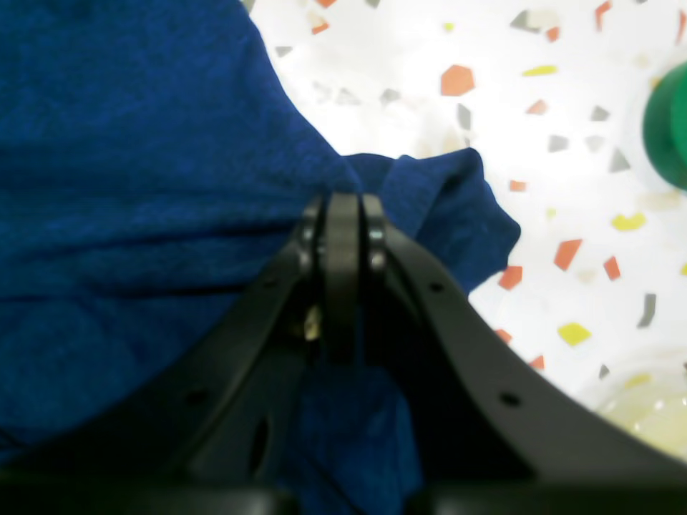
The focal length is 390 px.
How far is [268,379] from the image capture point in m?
0.072

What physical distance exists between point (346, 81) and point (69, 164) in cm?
10.5

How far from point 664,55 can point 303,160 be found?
14.6 cm

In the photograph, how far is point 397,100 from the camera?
152 mm

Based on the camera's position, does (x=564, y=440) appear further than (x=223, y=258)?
No

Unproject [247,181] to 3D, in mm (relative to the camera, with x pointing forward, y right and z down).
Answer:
(139, -34, -27)

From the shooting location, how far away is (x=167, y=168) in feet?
0.459

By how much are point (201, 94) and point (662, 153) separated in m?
0.171

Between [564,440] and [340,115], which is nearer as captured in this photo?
[564,440]

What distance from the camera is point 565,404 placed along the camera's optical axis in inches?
2.20

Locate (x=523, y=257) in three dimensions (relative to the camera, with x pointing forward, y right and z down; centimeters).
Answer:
(15.5, 7.2, 0.0)

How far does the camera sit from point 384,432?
5.20 inches

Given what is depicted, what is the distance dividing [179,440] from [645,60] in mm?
196

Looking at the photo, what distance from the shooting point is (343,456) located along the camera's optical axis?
133 mm

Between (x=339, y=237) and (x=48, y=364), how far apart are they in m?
0.123

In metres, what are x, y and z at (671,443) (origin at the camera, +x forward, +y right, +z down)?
(0.137, 0.118, 0.067)

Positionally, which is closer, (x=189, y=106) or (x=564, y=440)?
(x=564, y=440)

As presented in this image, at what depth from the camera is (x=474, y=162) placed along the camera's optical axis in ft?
0.448

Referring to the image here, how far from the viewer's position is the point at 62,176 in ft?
0.460

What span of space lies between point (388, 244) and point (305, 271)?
21 millimetres

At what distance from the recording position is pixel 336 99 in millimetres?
153
